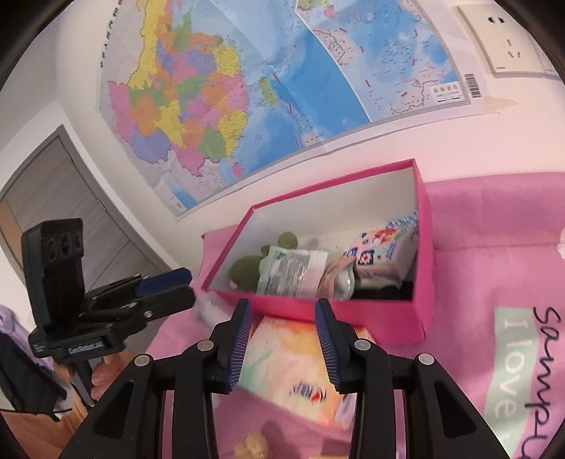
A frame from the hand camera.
> distance camera the point at 97,232
Report lengths in millimeters.
1028 mm
> Work out how far the point at 161,373 is from the camera's viewpoint. Report lengths in millimeters.
62 mm
> The point at 97,232 from the point at 119,262, distance in millimeters?
255 mm
> Please tell me the depth of the point at 440,242 as seen from the camera. Report lengths in millimeters.
215 mm
> Which has more distance from the camera: the point at 119,262 or the point at 313,177?
the point at 119,262
